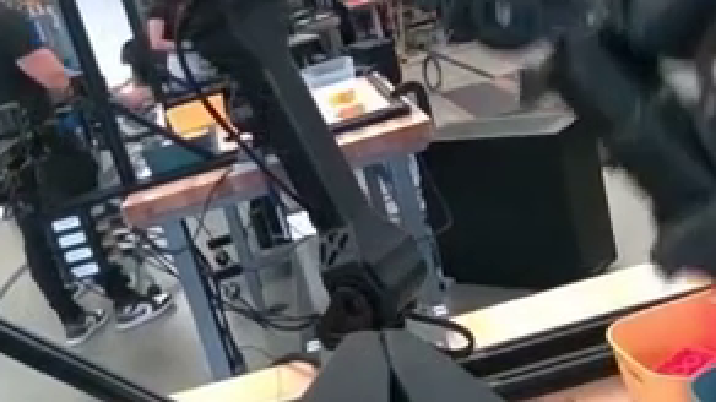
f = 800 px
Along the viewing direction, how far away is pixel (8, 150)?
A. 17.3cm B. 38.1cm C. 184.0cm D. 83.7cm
C. 184.0cm
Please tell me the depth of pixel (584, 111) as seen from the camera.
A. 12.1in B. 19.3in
B. 19.3in
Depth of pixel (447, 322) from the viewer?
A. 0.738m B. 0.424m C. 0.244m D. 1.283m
A. 0.738m
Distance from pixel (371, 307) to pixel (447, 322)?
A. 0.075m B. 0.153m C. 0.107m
C. 0.107m
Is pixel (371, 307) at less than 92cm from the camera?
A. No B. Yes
B. Yes
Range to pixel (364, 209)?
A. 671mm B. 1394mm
A. 671mm
